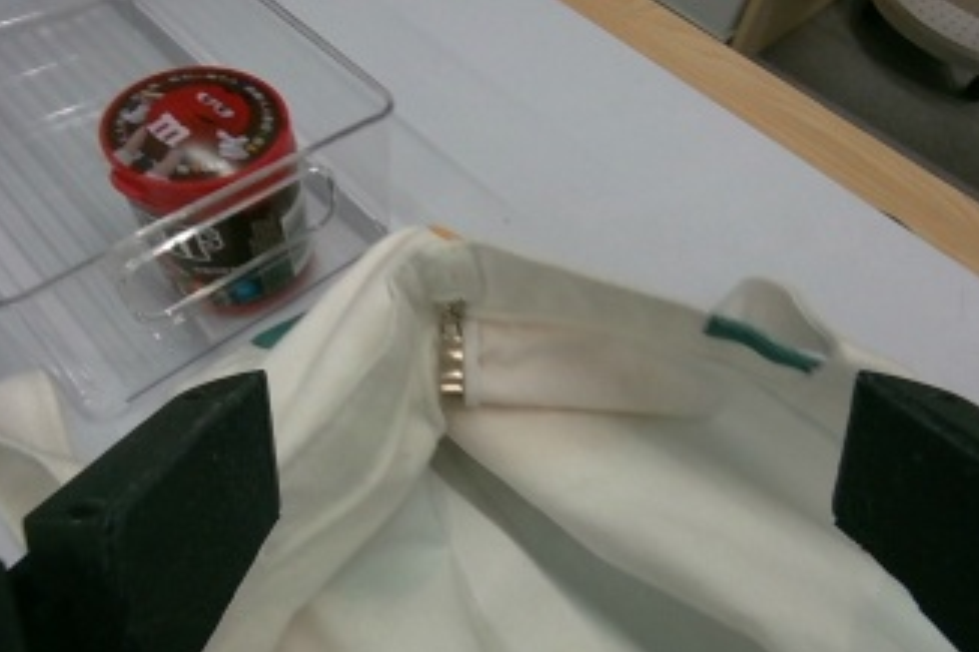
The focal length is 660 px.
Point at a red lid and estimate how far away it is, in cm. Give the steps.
Location: (193, 127)
Endpoints: (112, 168), (271, 89)
Apparent span = √((271 − 112)² + (168 − 89)²) = 178 px
Physical span ≈ 6.2 cm
Distance from the camera = focal length × physical span / apparent span = 660 × 6.2 / 178 = 23.0 cm
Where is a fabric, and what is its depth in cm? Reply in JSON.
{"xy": [484, 575], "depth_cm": 23.1}
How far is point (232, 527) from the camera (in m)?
0.082
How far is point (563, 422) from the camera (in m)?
0.227
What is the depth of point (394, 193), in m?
0.331
